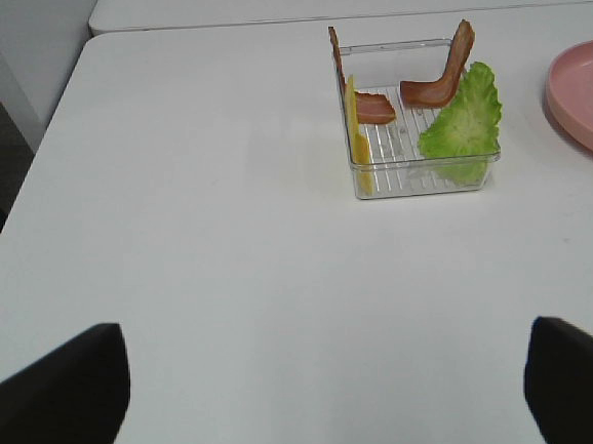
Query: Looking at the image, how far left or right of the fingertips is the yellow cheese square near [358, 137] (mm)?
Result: 35 millimeters right
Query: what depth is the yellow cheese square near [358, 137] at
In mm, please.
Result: 465 millimeters
